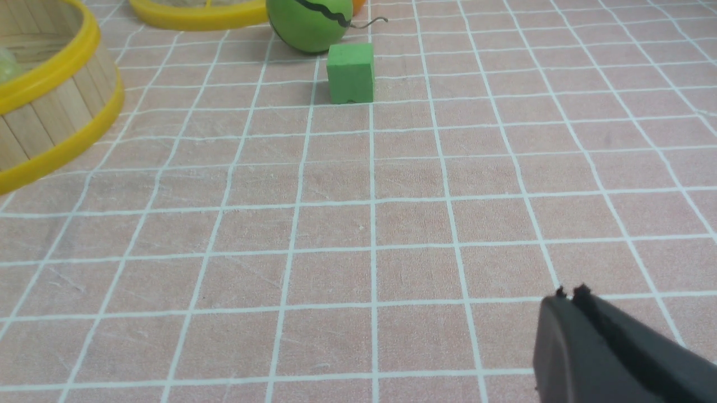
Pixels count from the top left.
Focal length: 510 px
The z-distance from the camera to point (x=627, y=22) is 50.8 centimetres.
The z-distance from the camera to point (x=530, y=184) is 33.9 centimetres.
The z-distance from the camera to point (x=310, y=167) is 36.1 centimetres.
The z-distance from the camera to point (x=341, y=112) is 41.2 centimetres.
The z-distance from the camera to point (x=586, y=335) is 9.2 centimetres.
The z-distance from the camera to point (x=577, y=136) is 37.5 centimetres.
